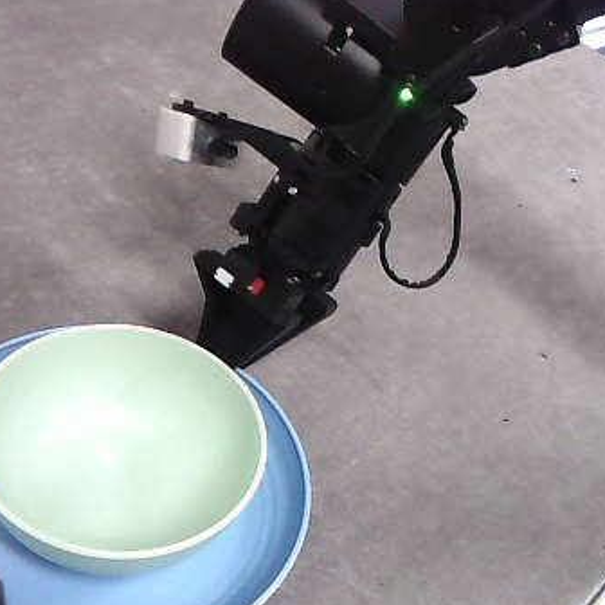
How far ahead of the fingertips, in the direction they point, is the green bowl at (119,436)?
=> 30.5 centimetres
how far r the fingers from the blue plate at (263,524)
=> 31.1 centimetres
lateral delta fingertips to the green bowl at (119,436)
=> 10.5 centimetres to the left
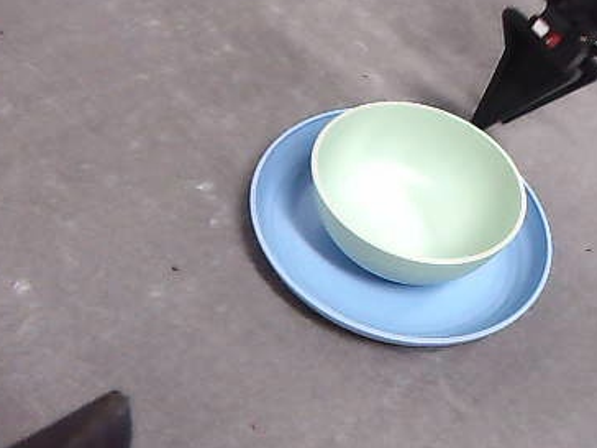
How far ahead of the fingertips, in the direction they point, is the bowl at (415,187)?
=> 39.4 centimetres
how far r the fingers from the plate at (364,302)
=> 33.2 centimetres
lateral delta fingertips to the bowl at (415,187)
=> 0.3 centimetres to the right
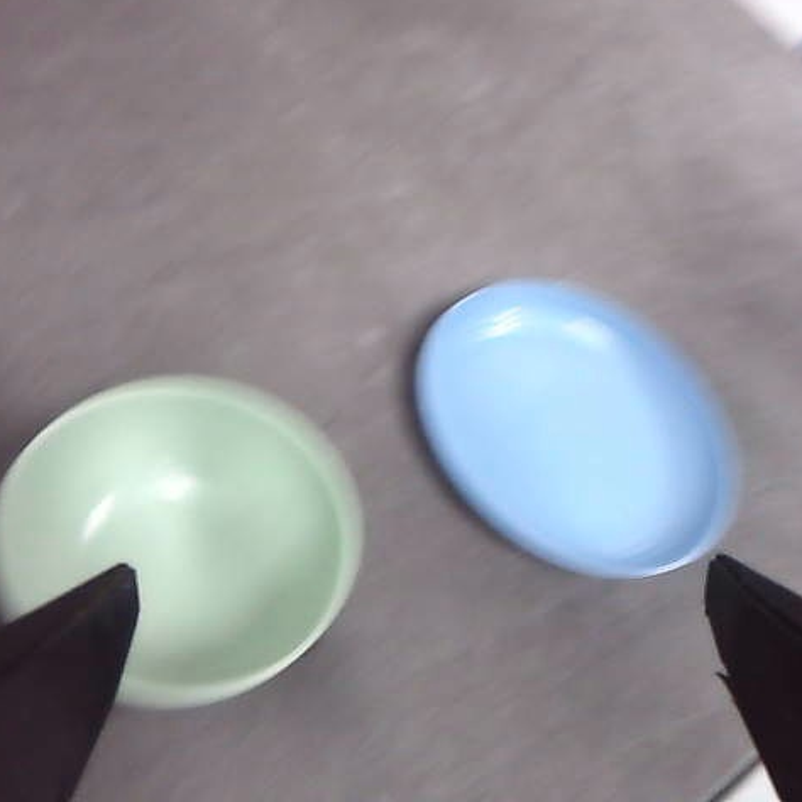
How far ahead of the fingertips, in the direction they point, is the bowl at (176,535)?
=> 20.4 centimetres
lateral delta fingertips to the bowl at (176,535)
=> 11.5 centimetres to the left
